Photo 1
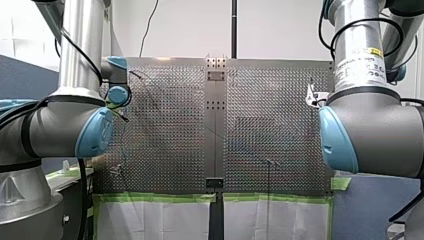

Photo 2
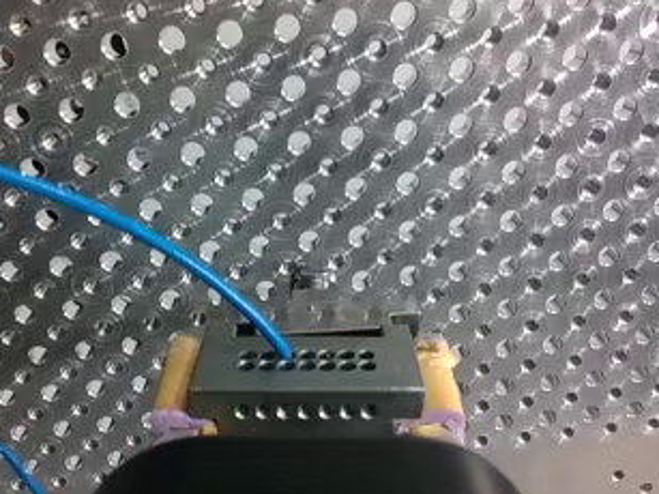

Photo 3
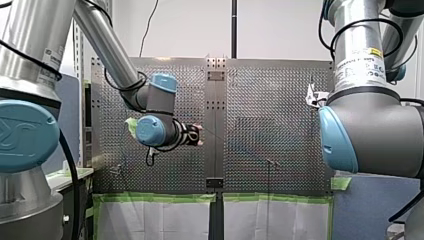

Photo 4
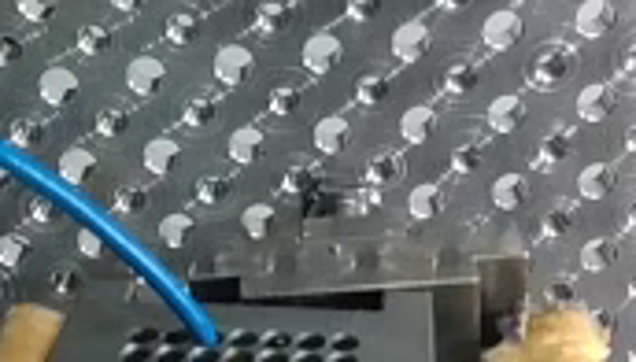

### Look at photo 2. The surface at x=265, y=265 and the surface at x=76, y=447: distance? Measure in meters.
Roughly 0.126 m.

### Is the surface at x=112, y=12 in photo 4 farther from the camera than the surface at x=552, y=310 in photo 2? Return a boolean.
False

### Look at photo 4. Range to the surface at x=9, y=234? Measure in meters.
Roughly 0.267 m.

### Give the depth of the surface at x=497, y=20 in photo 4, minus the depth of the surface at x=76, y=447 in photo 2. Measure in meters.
-0.040 m.

